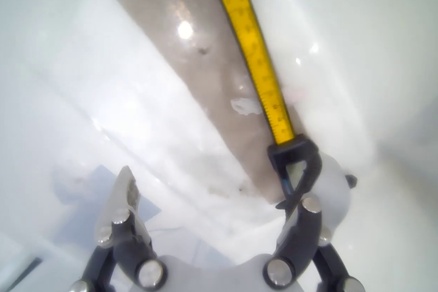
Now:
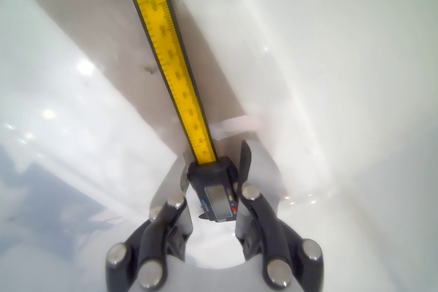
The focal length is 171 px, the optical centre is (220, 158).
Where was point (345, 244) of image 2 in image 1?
[388, 237]
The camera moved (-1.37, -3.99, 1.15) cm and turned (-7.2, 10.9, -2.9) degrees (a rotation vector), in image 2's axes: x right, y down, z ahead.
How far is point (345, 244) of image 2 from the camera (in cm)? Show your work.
Match in image 1: (388, 237)
Lens distortion: too large to triangulate
Depth ≈ 22.2 cm
